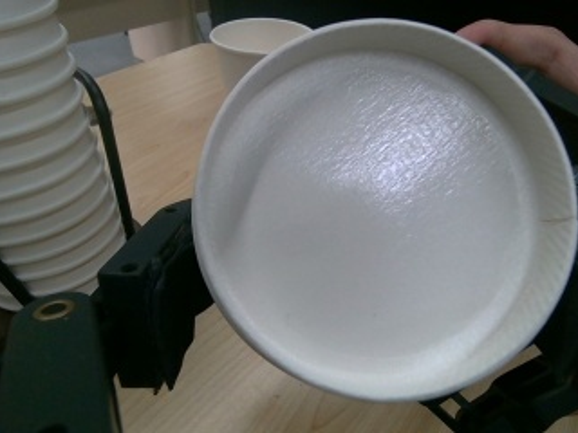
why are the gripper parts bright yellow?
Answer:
They aren't yellow, the gripper parts in view are dark, close to black.
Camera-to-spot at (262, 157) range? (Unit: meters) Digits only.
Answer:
0.080
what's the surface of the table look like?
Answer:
It has a light tan wood-grain look.
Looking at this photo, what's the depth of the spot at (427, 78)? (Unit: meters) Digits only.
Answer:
0.082
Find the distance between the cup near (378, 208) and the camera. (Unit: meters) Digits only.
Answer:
0.081
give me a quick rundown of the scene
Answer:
A white paper cup or bowl is held up close to the camera, with its round opening facing us and dark gripper parts around it. A stack of white cups stands on the left and another white cup sits behind on the table. Part of a person's hand shows at the upper right.
